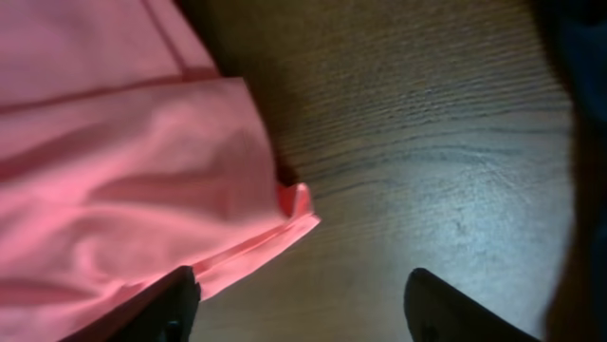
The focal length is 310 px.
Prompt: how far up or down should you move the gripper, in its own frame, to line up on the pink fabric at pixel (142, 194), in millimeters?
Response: up 1mm

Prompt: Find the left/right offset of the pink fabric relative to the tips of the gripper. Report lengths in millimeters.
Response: left 74mm

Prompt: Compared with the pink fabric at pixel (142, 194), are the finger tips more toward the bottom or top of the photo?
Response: bottom

